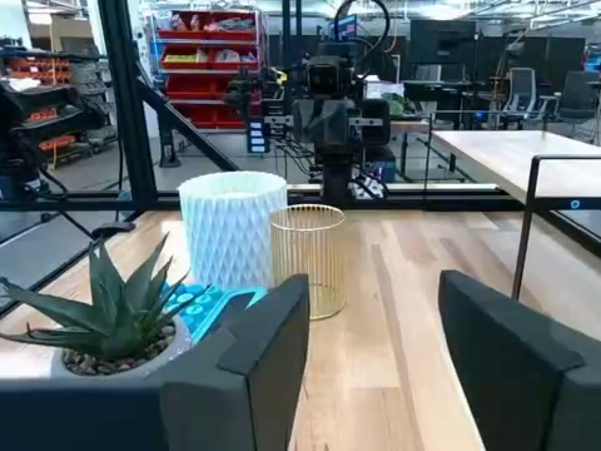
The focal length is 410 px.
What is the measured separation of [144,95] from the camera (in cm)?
74.1

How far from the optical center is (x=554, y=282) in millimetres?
454

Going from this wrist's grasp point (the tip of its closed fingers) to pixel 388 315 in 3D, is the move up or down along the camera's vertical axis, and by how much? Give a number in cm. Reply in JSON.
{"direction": "down", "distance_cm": 7.4}

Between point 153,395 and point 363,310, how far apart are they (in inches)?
15.93

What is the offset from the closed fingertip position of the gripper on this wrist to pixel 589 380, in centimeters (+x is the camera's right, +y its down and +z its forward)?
(2.0, 0.3, -5.4)

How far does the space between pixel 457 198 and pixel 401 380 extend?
0.504 metres

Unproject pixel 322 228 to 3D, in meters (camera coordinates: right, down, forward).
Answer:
(0.023, 0.003, 0.418)

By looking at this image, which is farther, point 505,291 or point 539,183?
point 505,291

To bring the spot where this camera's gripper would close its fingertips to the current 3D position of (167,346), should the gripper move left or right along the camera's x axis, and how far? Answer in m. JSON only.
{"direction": "left", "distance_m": 0.111}

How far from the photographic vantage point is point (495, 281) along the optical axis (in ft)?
1.533

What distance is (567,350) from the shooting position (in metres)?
0.062

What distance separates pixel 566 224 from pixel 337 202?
385 mm

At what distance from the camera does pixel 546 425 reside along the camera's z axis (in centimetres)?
5.9

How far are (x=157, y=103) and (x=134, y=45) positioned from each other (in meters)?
0.097

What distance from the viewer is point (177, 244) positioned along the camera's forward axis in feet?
2.050

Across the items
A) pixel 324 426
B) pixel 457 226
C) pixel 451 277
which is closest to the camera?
pixel 451 277

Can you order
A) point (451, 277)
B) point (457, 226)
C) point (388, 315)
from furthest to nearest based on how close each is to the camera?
point (457, 226) > point (388, 315) > point (451, 277)

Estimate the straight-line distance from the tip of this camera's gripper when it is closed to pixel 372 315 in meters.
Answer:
0.322

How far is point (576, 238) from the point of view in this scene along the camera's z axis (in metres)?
0.560

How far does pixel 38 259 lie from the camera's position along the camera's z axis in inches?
24.12

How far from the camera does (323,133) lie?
574mm

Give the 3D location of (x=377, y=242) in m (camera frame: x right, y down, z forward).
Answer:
(0.115, 0.025, 0.596)

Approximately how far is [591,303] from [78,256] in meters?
0.658

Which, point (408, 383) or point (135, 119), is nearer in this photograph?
point (408, 383)

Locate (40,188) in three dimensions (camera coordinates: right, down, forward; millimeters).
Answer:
(-508, -73, 847)

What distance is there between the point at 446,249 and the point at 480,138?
0.209m

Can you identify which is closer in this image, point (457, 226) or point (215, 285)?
point (215, 285)
